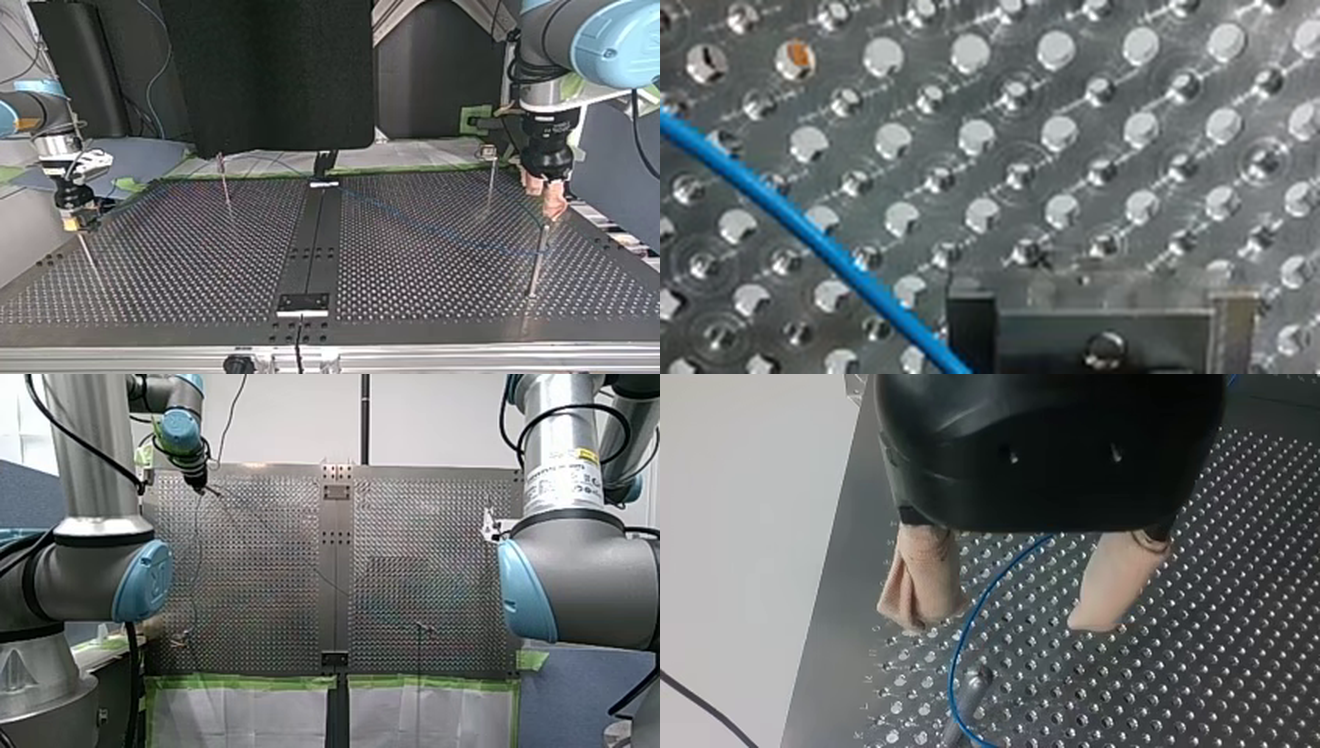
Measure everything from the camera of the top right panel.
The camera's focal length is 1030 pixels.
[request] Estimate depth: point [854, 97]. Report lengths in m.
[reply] 0.262
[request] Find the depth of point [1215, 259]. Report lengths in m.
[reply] 0.272
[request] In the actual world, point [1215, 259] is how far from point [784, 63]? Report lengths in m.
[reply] 0.120
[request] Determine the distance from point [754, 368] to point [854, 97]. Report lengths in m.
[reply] 0.079
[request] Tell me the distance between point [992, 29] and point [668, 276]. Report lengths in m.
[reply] 0.105
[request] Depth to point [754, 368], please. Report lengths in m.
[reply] 0.281
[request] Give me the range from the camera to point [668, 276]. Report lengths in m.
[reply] 0.272
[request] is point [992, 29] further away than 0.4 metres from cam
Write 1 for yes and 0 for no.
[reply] 0
